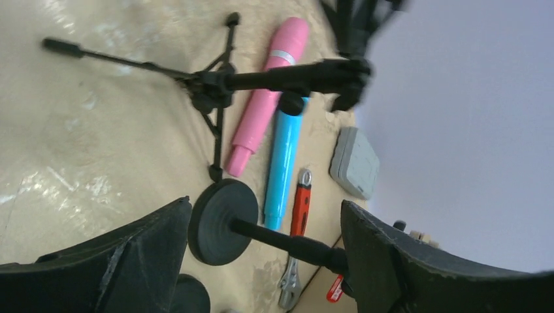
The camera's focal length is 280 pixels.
How far back is the spot at pixel column 114, row 103 relative to the spot at pixel column 38, row 154, as seen by the camera?
Answer:
Around 3.7 centimeters, I think.
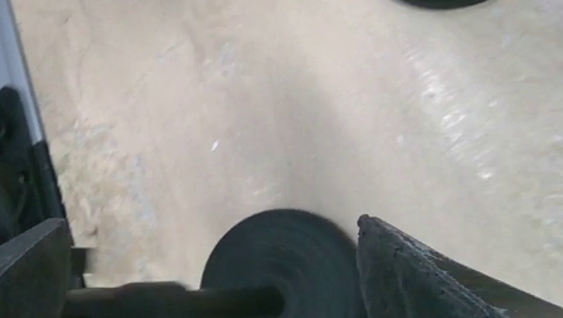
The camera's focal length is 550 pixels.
How far back is the spot at pixel column 86, row 113 relative to the spot at pixel column 313, row 224, as seen by the camera?
Answer:
Around 11.0 centimeters, I think.
